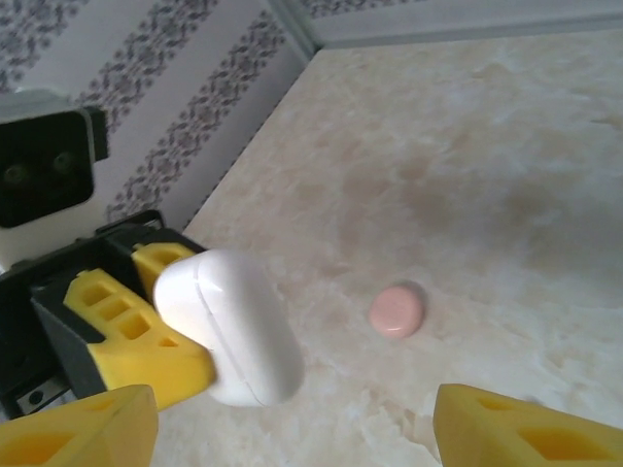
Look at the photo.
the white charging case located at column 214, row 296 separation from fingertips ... 4.5 cm
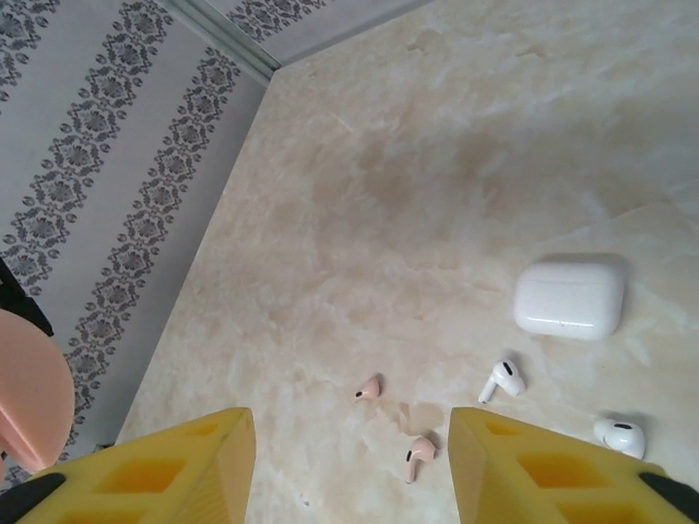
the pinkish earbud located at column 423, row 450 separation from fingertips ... 21.5 cm
